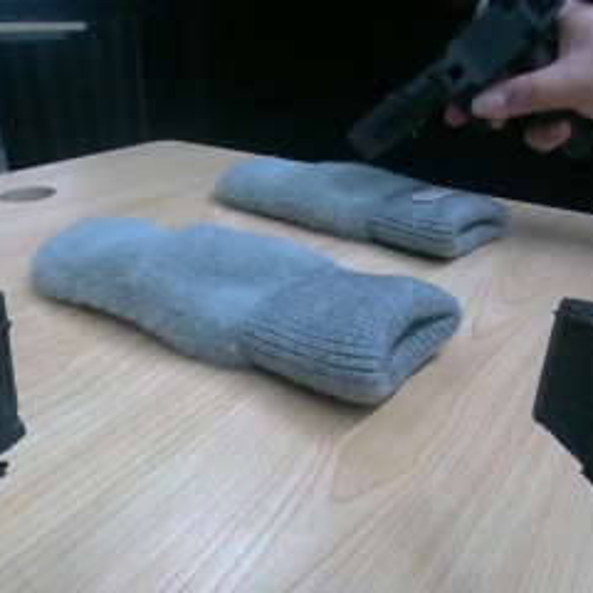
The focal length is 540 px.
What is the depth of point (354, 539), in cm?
15.5
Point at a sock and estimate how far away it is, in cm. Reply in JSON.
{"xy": [357, 203], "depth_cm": 36.4}
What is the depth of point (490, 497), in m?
0.168
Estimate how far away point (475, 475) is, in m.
0.176
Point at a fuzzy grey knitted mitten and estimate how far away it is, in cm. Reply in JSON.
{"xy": [240, 297], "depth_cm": 23.8}
